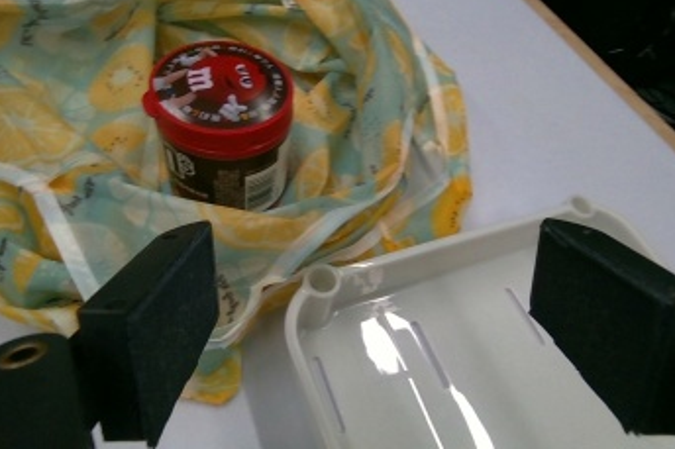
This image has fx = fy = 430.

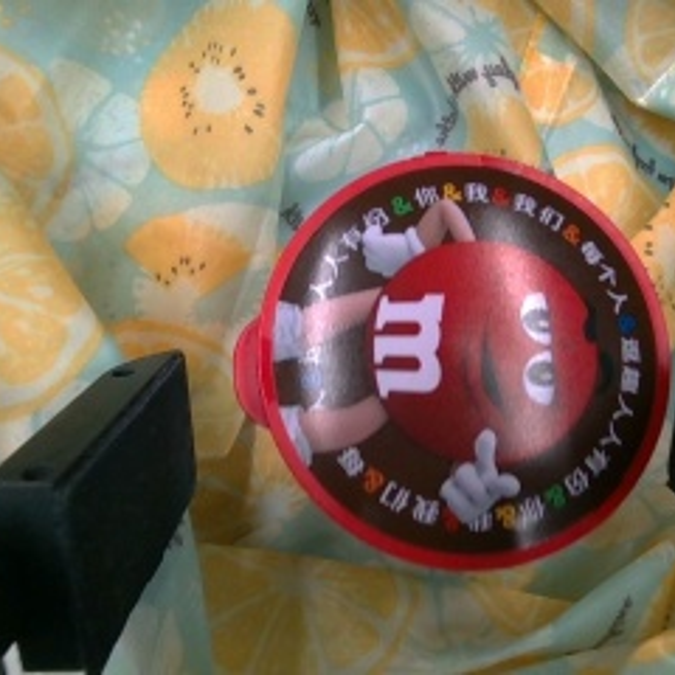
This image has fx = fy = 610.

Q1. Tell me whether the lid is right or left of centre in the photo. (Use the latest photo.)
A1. right

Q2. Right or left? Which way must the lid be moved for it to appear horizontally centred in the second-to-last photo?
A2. right

